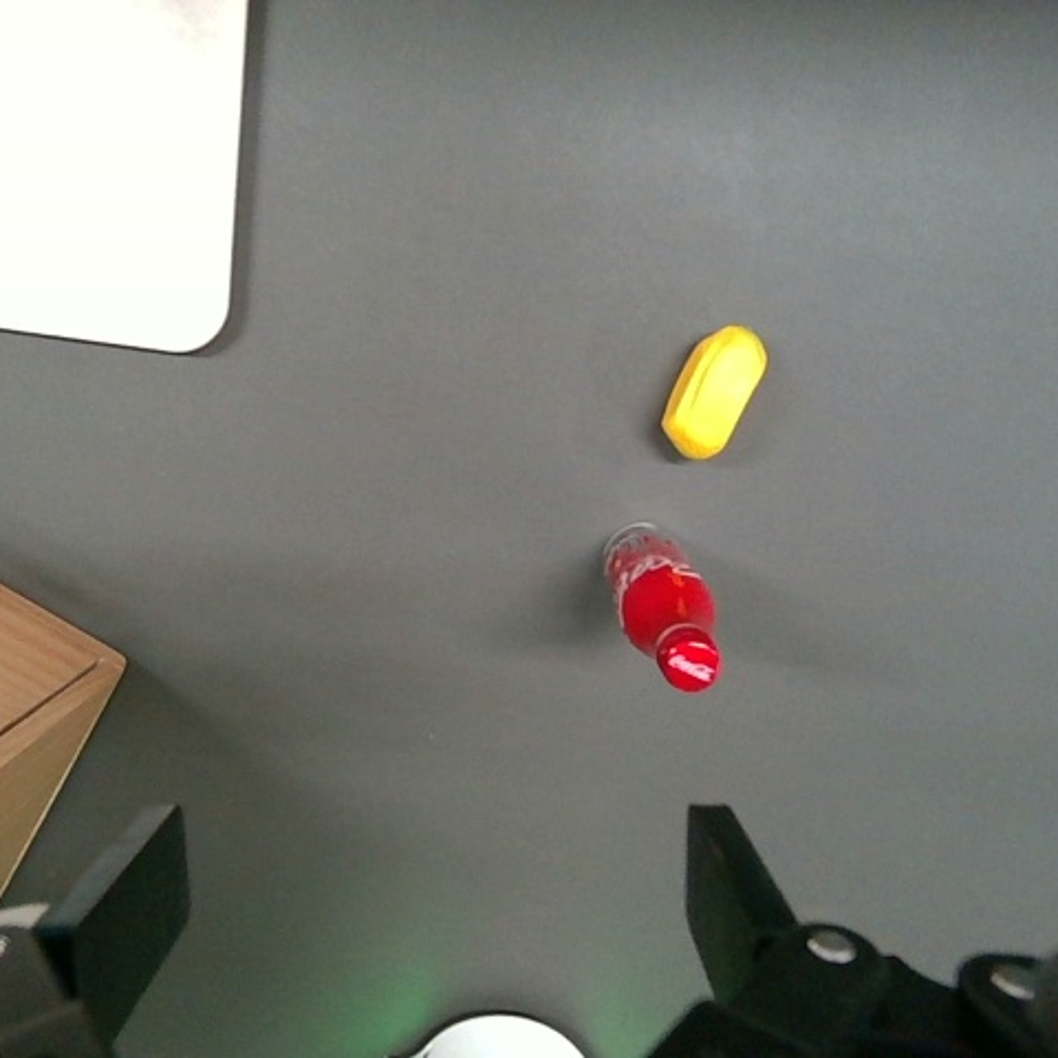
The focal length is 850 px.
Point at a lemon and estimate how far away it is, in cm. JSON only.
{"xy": [713, 391], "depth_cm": 50.2}
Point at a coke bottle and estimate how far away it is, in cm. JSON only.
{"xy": [666, 616], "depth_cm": 43.3}
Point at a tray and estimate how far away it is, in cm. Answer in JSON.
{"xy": [9, 155], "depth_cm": 52.5}
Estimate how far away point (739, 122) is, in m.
0.509
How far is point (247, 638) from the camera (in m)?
0.594
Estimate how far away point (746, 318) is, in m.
0.534
